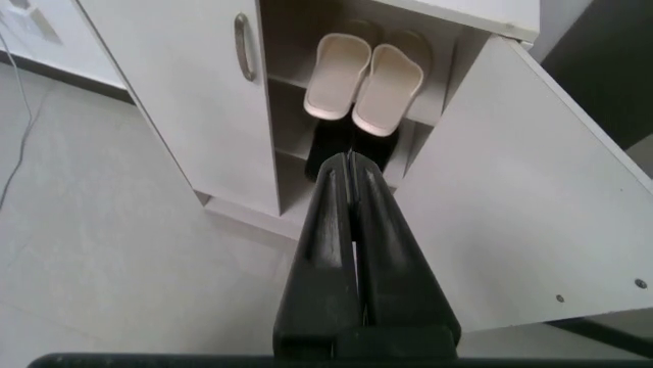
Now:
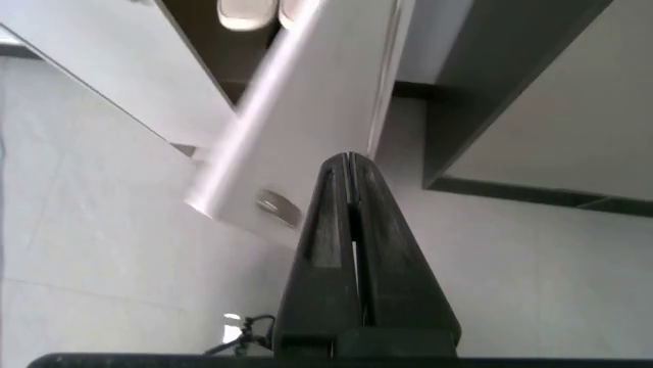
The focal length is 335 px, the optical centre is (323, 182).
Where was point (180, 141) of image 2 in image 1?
[201, 190]
